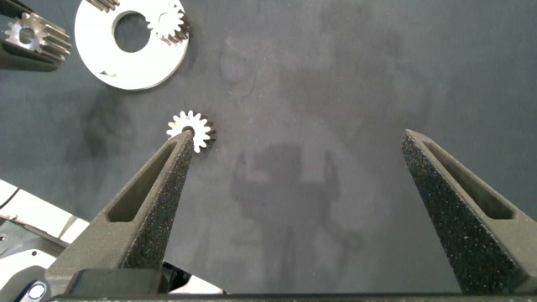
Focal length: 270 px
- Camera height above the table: 337 mm
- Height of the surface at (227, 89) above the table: 0 mm
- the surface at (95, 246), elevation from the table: 269 mm
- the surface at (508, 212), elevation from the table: 255 mm
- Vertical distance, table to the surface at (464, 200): 253 mm
